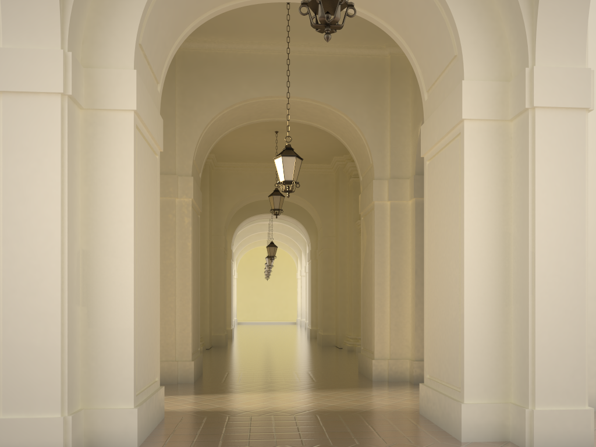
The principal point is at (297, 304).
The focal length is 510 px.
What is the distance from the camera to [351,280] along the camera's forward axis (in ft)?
56.3

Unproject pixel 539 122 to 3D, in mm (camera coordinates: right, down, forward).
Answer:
(2517, -1902, 5318)

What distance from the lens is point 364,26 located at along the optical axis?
9305 mm

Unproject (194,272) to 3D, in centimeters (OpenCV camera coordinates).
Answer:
(-210, -66, 1035)

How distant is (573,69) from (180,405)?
6551 millimetres

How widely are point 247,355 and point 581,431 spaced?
1075 cm

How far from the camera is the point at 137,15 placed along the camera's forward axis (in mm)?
5413

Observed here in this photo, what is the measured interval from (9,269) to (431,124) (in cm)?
525

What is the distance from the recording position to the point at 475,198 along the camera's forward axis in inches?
223

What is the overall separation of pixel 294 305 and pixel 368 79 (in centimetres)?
3547

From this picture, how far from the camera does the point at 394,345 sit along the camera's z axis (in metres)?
10.1

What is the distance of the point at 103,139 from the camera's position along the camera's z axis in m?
5.39

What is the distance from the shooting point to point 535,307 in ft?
17.5

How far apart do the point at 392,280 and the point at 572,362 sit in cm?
497

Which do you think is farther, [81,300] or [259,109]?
[259,109]

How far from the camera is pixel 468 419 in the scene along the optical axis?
5619 mm

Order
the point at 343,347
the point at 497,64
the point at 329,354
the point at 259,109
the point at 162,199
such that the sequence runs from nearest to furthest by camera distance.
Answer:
the point at 497,64
the point at 162,199
the point at 259,109
the point at 329,354
the point at 343,347

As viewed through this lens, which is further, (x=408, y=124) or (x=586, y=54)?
(x=408, y=124)

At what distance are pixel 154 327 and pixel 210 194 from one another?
12.1m

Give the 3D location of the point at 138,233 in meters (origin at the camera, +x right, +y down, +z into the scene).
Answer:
(-1.76, -0.79, 5.63)

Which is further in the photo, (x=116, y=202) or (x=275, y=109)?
(x=275, y=109)

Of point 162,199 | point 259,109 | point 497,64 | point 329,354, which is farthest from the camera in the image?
point 329,354

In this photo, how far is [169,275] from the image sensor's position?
9770mm
